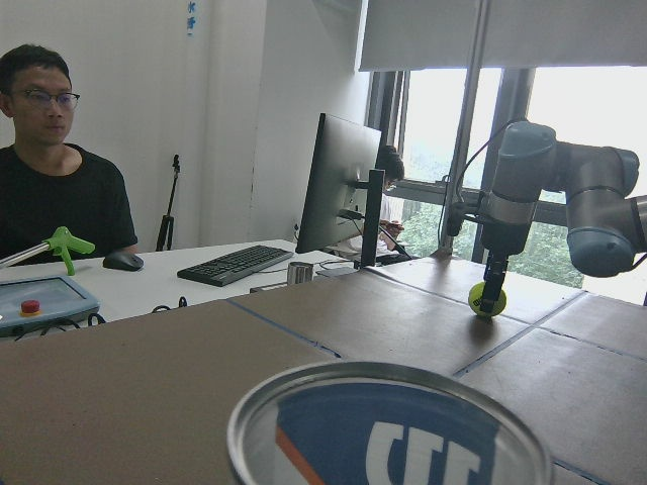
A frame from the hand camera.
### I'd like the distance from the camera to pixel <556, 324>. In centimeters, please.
89.0 centimeters.

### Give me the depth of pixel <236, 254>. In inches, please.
59.4 inches.

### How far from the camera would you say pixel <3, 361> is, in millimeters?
534 millimeters.

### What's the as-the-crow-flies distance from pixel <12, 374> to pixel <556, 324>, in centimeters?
86.7 centimeters.

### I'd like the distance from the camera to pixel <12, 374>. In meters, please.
0.510 meters.

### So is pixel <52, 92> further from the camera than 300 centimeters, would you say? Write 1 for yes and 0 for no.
0

